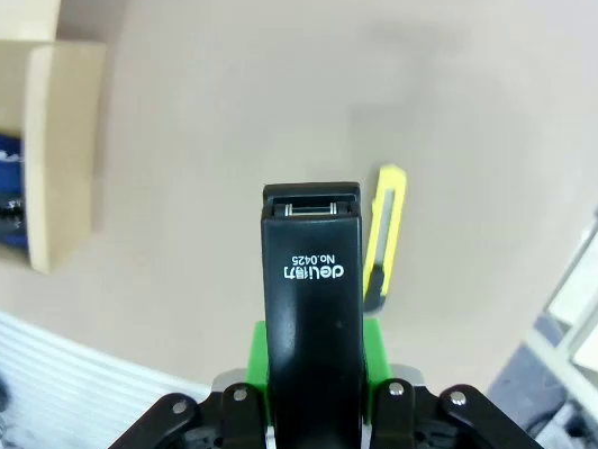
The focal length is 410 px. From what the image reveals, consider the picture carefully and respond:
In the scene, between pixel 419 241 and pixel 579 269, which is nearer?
pixel 419 241

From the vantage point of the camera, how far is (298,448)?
10.5cm

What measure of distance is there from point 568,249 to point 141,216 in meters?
0.424

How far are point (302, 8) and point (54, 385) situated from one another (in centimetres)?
74.3

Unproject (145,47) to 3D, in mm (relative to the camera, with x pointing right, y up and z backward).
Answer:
(-126, 143, -293)

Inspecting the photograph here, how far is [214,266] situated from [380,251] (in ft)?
0.500

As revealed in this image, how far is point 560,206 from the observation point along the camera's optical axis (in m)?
0.339

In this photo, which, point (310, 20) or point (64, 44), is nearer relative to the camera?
point (64, 44)

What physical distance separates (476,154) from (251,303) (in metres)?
0.248

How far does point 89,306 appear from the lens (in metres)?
0.394

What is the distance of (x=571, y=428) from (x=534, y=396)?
390mm

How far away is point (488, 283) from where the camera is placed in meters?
0.373

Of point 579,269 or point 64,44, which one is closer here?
point 64,44

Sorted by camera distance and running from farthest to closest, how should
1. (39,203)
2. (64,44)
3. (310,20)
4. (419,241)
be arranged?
(419,241)
(310,20)
(39,203)
(64,44)

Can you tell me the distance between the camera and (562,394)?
1.616 metres

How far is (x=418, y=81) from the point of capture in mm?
301

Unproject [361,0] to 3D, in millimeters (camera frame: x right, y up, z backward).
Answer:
(47, 172, -277)

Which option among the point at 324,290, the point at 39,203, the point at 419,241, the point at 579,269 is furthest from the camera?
the point at 579,269

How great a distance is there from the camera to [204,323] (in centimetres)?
39.6

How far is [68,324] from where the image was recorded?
40.6 cm

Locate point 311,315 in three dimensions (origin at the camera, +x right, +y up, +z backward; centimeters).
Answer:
(0.3, -2.3, -10.3)

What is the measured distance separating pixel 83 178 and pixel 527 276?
437 mm

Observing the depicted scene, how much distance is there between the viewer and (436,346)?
40.3 cm
